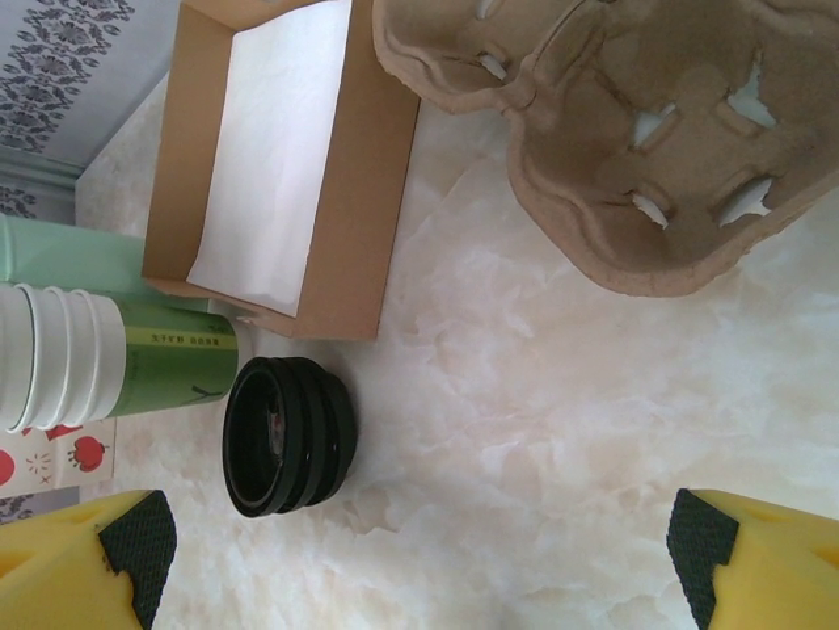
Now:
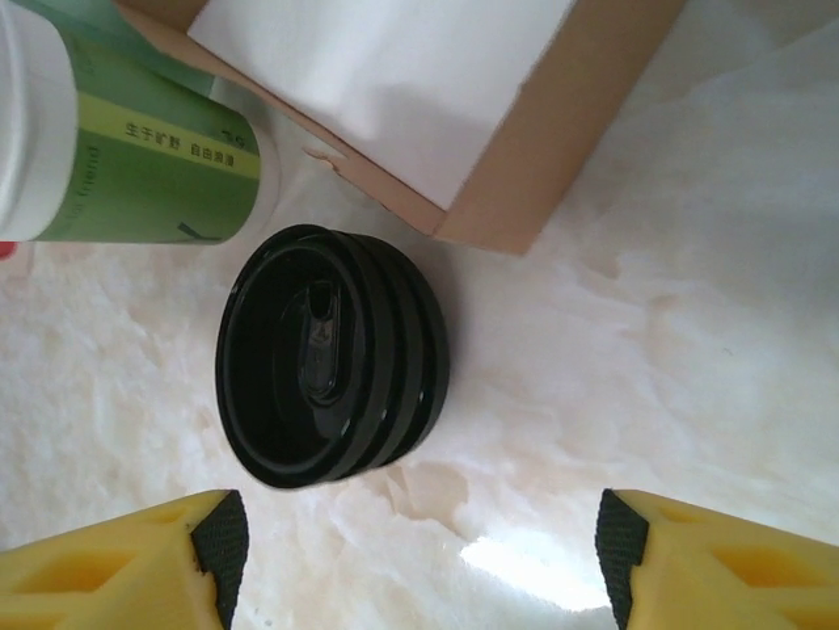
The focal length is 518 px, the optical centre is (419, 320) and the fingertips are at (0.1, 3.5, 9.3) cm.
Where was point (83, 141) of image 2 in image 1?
[129, 350]
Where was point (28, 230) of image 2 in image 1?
[105, 411]
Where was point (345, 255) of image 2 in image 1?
[271, 366]
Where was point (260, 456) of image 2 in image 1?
[246, 502]
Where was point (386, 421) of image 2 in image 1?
[308, 461]
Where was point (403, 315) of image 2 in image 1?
[305, 390]
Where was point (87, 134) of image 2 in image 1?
[130, 346]
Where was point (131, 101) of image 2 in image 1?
[154, 323]
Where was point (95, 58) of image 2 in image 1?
[132, 308]
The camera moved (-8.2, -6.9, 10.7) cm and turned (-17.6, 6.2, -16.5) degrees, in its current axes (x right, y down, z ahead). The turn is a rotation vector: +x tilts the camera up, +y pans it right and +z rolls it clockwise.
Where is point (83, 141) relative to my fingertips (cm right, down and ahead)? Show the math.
Same point in image 1: (129, 350)
Lens distortion: small
Corrected for the turn = (129, 350) rotated by (17.6, -6.2, 16.5) degrees = (59, 81)
Disparity in y = 81 - 141 = -60 px
Pixels from centre = 81 - 320 = -239 px
Depth = (focal length * move down - pixels from centre * move ahead) / disparity = (518 * (-6.9) - (-239) * 10.7) / (-60) = (-3574.2 - (-2557.3)) / (-60) = -1016.9 / (-60) = 16.9 cm
Right of the camera ≈ -11.2 cm
Down from the camera ≈ -5.9 cm
From the fingertips = (right, down, depth) - fingertips = (-11.2, -5.9, 16.9) - (0.1, 3.5, 9.3) = (-11.3, -9.4, 7.6) cm
Would the fingertips close on that exact spot? no
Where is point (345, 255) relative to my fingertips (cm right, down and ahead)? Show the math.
Same point in image 1: (271, 366)
Lens distortion: small
Corrected for the turn = (271, 366) rotated by (17.6, -6.2, 16.5) degrees = (219, 149)
Disparity in x = 219 - 345 = -126 px
Pixels from centre = 219 - 419 = -200 px
Depth = (focal length * move right - pixels from centre * move ahead) / disparity = (518 * (-8.2) - (-200) * 10.7) / (-126) = (-4247.6 - (-2140)) / (-126) = -2107.6 / (-126) = 16.7 cm
Right of the camera = (x - centre x) * depth / focal length = (345 - 419) * 16.7 / 518 = -2.4 cm
Down from the camera = (y - centre y) * depth / focal length = (255 - 320) * 16.7 / 518 = -2.1 cm
From the fingertips = (right, down, depth) - fingertips = (-2.4, -2.1, 16.7) - (0.1, 3.5, 9.3) = (-2.5, -5.6, 7.4) cm
Would the fingertips close on that exact spot? no
